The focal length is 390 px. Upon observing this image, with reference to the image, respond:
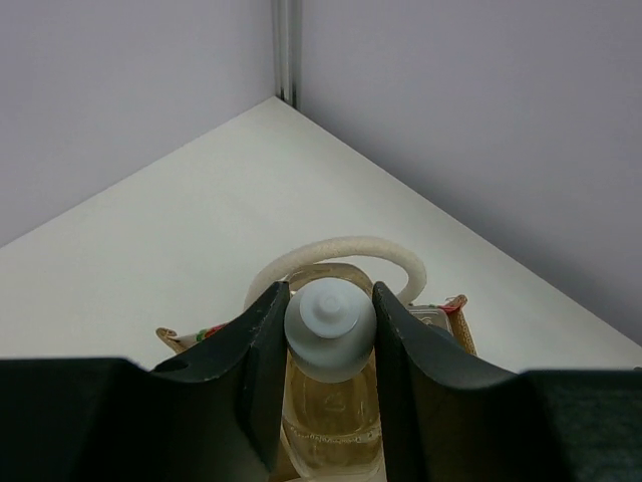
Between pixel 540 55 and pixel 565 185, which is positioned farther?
pixel 565 185

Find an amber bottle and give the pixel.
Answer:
(332, 410)

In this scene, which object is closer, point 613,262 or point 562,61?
point 562,61

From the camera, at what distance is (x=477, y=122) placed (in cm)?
45.6

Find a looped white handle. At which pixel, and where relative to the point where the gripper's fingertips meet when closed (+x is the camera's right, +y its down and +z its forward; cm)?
(346, 246), offset (0.9, -1.7, 3.7)

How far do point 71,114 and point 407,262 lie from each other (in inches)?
16.52

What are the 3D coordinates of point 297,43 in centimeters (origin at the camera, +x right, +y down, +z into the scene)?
(-4.3, -29.4, 57.9)

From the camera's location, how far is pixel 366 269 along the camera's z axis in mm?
478

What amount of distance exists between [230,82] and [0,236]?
349mm

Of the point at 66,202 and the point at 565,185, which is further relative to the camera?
the point at 66,202

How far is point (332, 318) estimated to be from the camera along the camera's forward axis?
0.115 m

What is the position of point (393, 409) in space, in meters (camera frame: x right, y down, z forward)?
(0.016, 0.041, 0.095)

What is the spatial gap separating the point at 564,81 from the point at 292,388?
388mm

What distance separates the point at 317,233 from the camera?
50.2 centimetres

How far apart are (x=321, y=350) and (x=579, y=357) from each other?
0.437 meters

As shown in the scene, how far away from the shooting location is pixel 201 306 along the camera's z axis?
1.431ft

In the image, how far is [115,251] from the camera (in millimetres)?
468

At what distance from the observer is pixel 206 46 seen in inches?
19.79

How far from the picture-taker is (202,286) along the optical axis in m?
0.450
